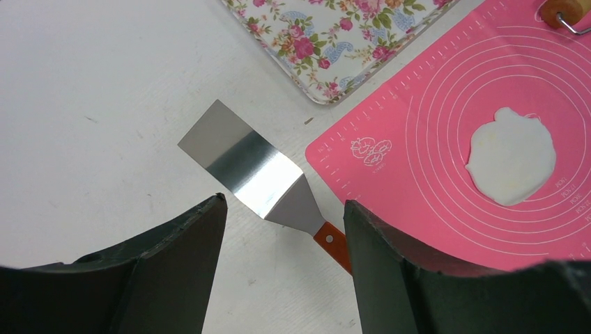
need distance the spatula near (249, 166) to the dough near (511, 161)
11.7 inches

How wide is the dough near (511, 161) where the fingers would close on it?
4.1 inches

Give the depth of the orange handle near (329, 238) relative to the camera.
11.3 inches

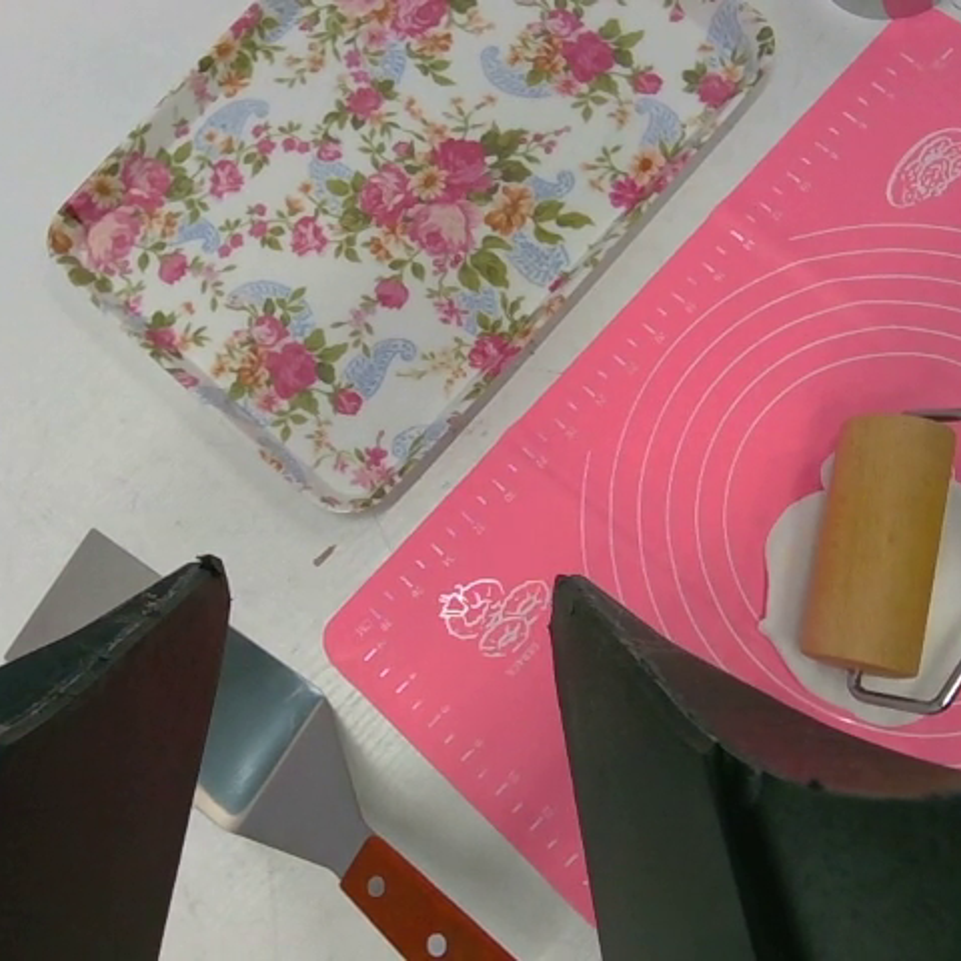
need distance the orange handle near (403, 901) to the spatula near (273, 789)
3.5 inches

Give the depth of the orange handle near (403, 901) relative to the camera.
11.7 inches

